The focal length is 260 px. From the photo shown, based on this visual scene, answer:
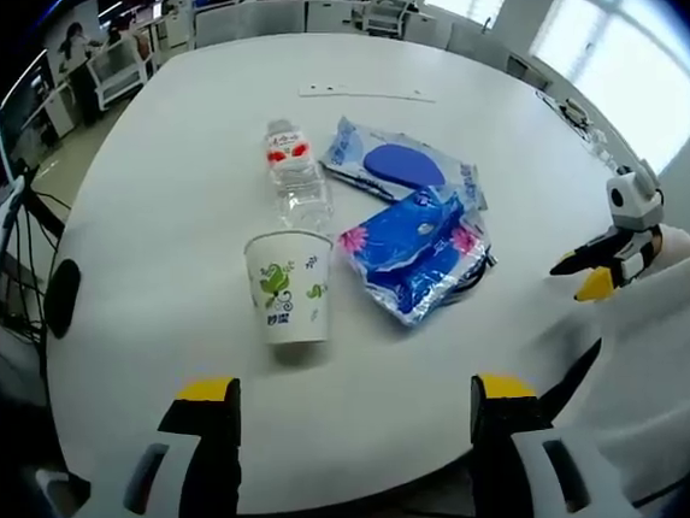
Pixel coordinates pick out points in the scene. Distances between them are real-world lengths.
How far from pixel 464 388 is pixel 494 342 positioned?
63mm

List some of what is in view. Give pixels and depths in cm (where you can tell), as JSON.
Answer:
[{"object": "blue tissue pack", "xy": [414, 251], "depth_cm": 22.1}, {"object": "paper cup", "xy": [287, 287], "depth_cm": 17.2}, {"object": "clear water bottle", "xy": [294, 172]}, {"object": "white table", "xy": [180, 211], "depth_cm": 25.7}, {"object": "clear packet", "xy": [401, 165]}]

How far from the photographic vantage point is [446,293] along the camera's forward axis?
0.721 ft

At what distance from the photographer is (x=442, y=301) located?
0.24 m

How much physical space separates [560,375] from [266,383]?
1.157ft

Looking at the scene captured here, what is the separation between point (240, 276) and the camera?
9.13 inches

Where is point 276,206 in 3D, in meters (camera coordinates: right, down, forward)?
(-0.077, -0.059, 0.273)

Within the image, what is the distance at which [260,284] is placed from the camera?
0.578 ft

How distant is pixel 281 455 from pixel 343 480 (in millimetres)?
58

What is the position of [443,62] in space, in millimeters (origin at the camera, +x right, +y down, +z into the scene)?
(344, -719, 664)

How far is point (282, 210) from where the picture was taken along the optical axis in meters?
0.25

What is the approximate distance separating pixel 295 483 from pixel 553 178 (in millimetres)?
692

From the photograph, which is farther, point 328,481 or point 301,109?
point 301,109

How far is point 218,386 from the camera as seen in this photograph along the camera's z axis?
8.6cm

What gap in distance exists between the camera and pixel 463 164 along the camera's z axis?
338mm

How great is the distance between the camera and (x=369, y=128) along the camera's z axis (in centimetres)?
33.8

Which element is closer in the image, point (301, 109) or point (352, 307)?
point (352, 307)
